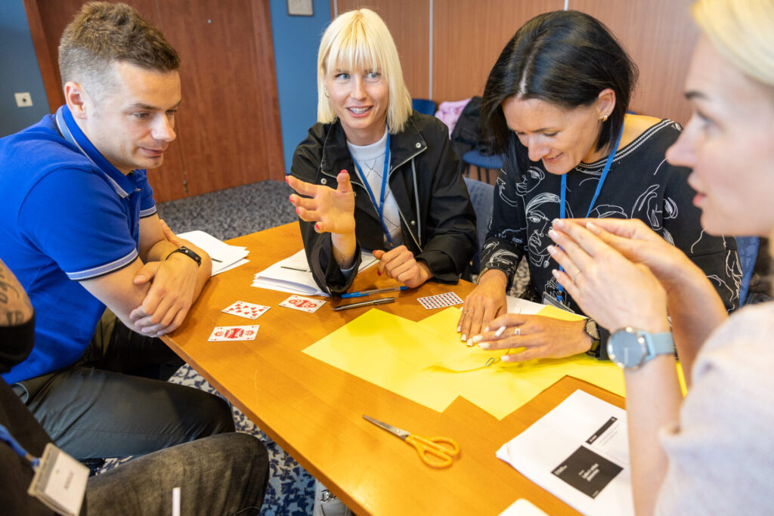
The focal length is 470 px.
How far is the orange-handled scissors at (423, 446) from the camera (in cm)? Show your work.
Edge pixels: (363, 418), (458, 446)
Actual size across the view ≈ 17.5 cm
Size in the image = √((458 - 363)² + (446 - 418)²) = 99 px
Distance from the camera = focal length × actual size / size in the image = 470 × 17.5 / 99 = 83.1 cm
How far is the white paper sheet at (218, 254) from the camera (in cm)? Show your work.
Edge pixels: (176, 234), (245, 261)
Actual size across the view ≈ 27.2 cm
Size in the image = √((245 - 176)² + (261 - 234)²) = 74 px
Distance from the camera = focal length × actual size / size in the image = 470 × 27.2 / 74 = 172.8 cm
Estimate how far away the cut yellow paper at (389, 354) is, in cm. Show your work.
Edge pixels: (323, 337), (458, 396)
Actual size across the view ≈ 35.1 cm
Size in the image = √((458 - 323)² + (396 - 337)²) = 147 px
Distance from the camera = focal length × actual size / size in the image = 470 × 35.1 / 147 = 112.2 cm
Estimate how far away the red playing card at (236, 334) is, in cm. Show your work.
Edge pixels: (209, 335), (257, 333)
Actual size across the view ≈ 12.6 cm
Size in the image = √((257 - 209)² + (335 - 333)²) = 48 px
Distance from the camera = focal length × actual size / size in the image = 470 × 12.6 / 48 = 123.4 cm
